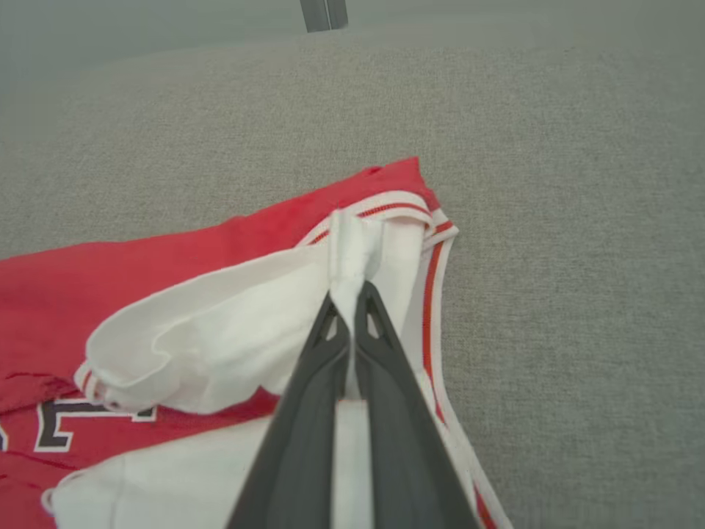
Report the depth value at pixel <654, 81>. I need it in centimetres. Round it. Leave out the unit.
22
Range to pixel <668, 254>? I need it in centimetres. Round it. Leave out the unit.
16
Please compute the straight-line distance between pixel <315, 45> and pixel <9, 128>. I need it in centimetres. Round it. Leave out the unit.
28
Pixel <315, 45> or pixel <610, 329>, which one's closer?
pixel <610, 329>
